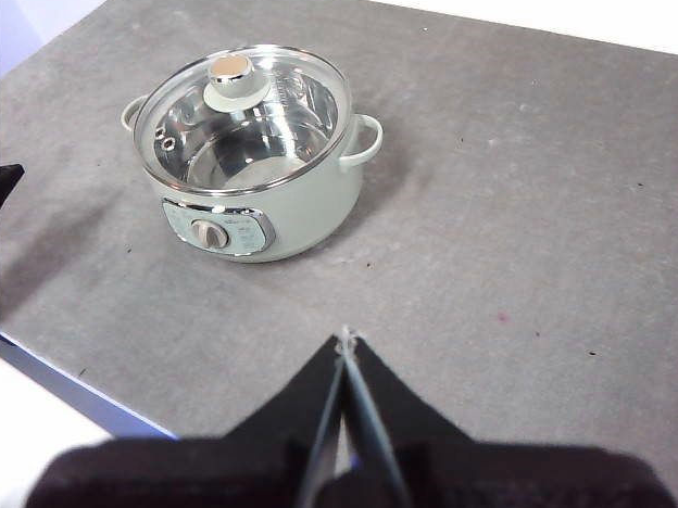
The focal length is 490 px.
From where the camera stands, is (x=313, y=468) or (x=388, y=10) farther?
(x=388, y=10)

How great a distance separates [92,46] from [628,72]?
0.875 m

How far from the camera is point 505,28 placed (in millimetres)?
785

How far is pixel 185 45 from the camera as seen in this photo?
2.793 ft

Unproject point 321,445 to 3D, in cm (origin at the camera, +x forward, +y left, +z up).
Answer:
(8.7, 0.3, -3.4)

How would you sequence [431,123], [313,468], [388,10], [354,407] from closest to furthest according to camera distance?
[313,468]
[354,407]
[431,123]
[388,10]

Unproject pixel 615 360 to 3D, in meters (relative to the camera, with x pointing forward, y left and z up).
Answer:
(0.467, -0.265, -0.103)

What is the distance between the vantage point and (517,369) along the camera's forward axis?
18.63 inches

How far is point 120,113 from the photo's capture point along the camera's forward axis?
2.501 ft

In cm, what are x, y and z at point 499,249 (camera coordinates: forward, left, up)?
(55.2, -18.2, 0.6)

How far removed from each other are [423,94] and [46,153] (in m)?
0.558

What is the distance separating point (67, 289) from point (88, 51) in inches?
19.74

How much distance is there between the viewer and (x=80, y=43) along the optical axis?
886mm

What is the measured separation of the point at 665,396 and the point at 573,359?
0.271 ft

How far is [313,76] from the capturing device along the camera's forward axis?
0.551m

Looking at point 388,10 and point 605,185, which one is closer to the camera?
point 605,185

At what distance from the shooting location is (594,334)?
0.484 metres

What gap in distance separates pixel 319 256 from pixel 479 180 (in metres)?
0.224

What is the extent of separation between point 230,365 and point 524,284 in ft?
1.056

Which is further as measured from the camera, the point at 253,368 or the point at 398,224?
the point at 398,224

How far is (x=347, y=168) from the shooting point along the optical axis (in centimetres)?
50.7

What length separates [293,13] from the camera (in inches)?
34.48

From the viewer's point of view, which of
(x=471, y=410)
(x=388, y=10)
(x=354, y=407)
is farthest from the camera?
(x=388, y=10)
